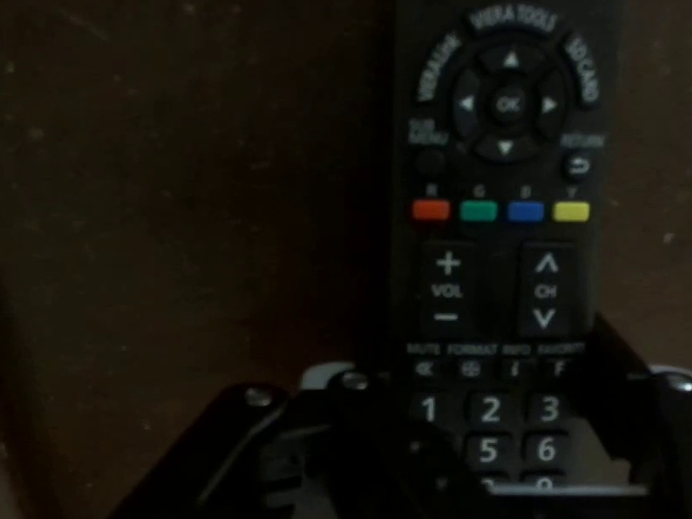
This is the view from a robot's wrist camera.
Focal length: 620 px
* **viewer distance to the black remote at column 498, row 292:** 0.143 m
* **distance camera to the point at column 266, row 57:** 0.164 m
* **point-to-point distance the point at column 9, row 346–the black remote at column 498, row 292:** 0.130 m
* **the point at column 598, row 131 vs the point at column 691, row 330 nearer:** the point at column 598, row 131
* **range offset the point at column 289, row 303 behind the point at column 565, row 162:** 0.036 m
